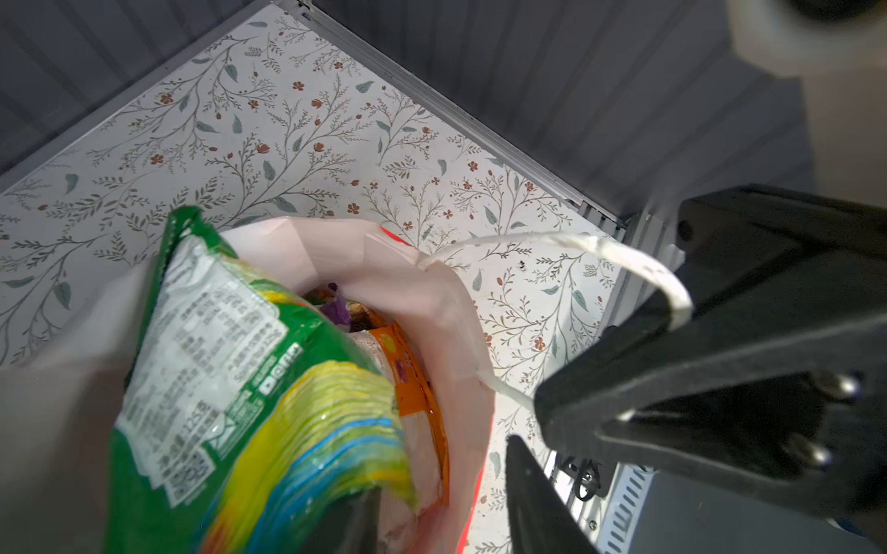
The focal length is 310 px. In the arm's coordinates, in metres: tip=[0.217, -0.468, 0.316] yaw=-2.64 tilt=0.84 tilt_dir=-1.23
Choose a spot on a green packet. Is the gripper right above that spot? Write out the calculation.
Green packet: at (257, 428)
Where the gripper would land: (399, 414)
Error right in the picture ~ -0.056 m
Error up in the picture ~ 0.007 m (as if seen from straight overhead; perspective puts the point's pixel below the landing spot)
Picture right, in the arm's axes = (cos(yaw), sin(yaw)) = (cos(-2.64), sin(-2.64)) = (-0.877, -0.481)
Picture up, in the arm's axes = (-sin(yaw), cos(yaw)) = (0.481, -0.877)
Move = error right * picture right + error up * picture up = -0.056 * (-0.877, -0.481) + 0.007 * (0.481, -0.877) = (0.052, 0.021) m
Target = tip + move = (0.217, -0.468) + (0.052, 0.021) = (0.269, -0.447) m
Length of the move = sqrt(0.052**2 + 0.021**2) = 0.056 m
Lined up (within 0.02 m)? 0.056 >= 0.02, so no
